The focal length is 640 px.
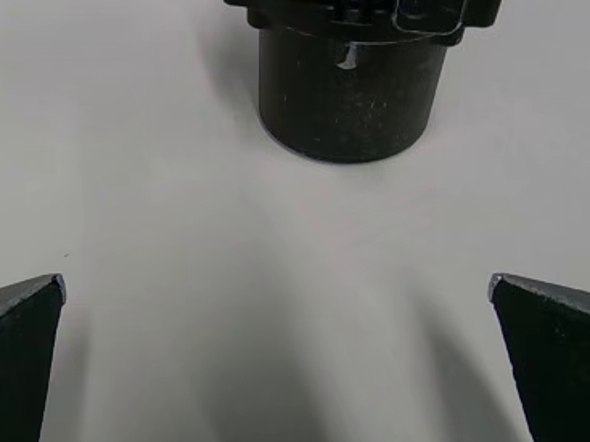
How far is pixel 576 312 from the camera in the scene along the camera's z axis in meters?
0.081

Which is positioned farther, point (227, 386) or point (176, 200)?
point (176, 200)

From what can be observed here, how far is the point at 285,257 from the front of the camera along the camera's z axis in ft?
0.474

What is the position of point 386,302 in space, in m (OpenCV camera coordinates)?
(0.019, 0.017, 0.137)

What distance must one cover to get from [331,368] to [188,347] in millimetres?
29

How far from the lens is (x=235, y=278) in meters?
0.140

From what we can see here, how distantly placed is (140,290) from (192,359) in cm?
2.1

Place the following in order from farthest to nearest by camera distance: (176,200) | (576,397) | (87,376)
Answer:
(176,200)
(87,376)
(576,397)

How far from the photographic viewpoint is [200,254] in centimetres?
14.4

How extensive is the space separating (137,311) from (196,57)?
0.094 meters

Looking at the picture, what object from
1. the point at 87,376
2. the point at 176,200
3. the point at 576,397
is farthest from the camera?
the point at 176,200

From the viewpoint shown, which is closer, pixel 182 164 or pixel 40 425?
pixel 40 425

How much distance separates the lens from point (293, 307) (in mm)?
135

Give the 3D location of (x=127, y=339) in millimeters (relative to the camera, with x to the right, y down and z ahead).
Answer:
(-34, 24, 127)

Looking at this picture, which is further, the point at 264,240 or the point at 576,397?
the point at 264,240

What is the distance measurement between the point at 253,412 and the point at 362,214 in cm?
5.8

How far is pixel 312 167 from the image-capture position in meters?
0.166

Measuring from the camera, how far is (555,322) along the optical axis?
85 millimetres

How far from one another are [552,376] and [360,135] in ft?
0.270

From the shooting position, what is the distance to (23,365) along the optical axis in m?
0.079

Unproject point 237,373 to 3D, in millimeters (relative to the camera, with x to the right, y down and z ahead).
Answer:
(-11, 30, 123)

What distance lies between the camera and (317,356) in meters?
0.127

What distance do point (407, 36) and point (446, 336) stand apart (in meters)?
0.059
